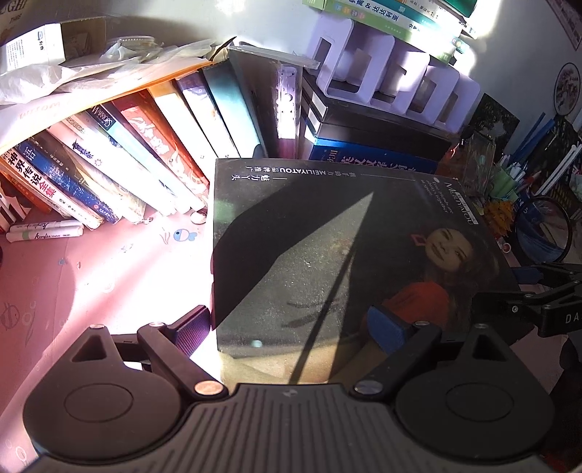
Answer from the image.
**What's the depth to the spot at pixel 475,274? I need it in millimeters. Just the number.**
194

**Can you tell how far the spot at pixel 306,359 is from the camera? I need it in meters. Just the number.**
0.134

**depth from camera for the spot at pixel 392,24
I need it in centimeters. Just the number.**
22.1

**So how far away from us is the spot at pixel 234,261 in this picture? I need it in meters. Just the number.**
0.158

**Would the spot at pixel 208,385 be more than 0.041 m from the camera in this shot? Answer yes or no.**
yes

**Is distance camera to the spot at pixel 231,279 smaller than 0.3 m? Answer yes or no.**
yes

